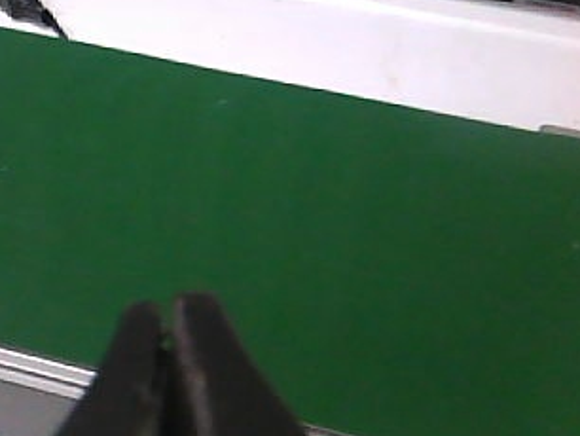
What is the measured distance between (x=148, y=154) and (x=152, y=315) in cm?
25.3

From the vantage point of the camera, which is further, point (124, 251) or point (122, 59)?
point (122, 59)

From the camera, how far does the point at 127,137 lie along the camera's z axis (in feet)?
1.179

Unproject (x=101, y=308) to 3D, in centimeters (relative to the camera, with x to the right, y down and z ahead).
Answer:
(-6.3, 3.0, 31.2)

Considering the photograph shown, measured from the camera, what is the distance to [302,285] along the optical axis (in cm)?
32.7

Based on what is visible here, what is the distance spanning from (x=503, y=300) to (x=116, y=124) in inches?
6.11

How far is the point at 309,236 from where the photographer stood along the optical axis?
341mm

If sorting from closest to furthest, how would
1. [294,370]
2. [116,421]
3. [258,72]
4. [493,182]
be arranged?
[116,421] → [294,370] → [493,182] → [258,72]

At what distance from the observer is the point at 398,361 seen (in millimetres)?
314

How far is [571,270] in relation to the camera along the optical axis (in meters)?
0.345

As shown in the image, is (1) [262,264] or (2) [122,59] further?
(2) [122,59]

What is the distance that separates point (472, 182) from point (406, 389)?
0.093 meters

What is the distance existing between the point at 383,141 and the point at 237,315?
0.100 meters

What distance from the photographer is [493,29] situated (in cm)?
52.9

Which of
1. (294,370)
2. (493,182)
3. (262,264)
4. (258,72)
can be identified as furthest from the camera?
(258,72)

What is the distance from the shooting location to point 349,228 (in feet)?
1.132

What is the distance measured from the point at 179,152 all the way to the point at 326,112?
0.063 meters

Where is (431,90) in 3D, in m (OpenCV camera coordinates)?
(0.073, -0.067, 0.496)

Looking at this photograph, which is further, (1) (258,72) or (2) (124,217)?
(1) (258,72)

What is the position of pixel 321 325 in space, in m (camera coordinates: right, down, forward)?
(0.010, 0.035, 0.319)

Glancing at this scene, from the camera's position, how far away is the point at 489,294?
1.097ft

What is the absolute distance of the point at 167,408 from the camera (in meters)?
0.090

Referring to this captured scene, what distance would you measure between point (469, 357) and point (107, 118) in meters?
0.159
